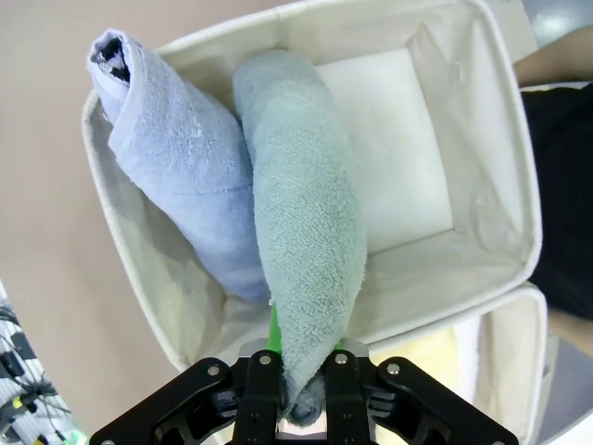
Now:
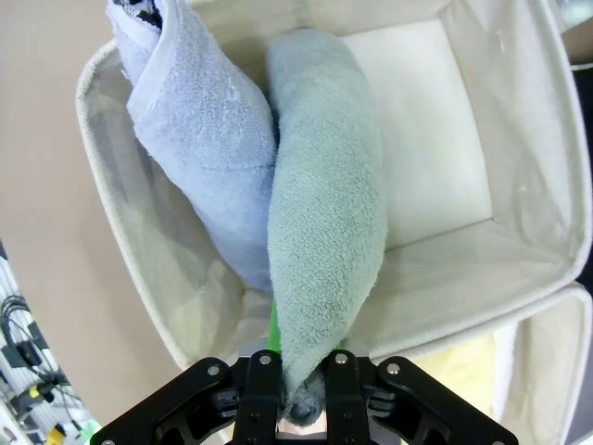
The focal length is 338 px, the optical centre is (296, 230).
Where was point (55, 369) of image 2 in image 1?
[38, 380]
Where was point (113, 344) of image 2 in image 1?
[100, 351]
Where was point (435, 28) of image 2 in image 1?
[403, 57]
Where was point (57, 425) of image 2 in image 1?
[40, 437]
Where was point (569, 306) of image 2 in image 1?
[525, 304]
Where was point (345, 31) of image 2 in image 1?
[316, 61]
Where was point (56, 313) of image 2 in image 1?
[44, 322]
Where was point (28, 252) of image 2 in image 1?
[16, 262]
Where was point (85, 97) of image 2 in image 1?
[90, 121]
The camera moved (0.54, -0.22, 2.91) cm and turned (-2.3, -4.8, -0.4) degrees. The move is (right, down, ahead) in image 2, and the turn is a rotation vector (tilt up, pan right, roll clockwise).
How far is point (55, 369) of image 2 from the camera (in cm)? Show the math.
In image 1: (38, 380)
Lens distortion: too large to triangulate
Depth ≈ 56.6 cm
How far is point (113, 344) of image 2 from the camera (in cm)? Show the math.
In image 1: (100, 351)
Lens distortion: too large to triangulate
Depth ≈ 36.1 cm
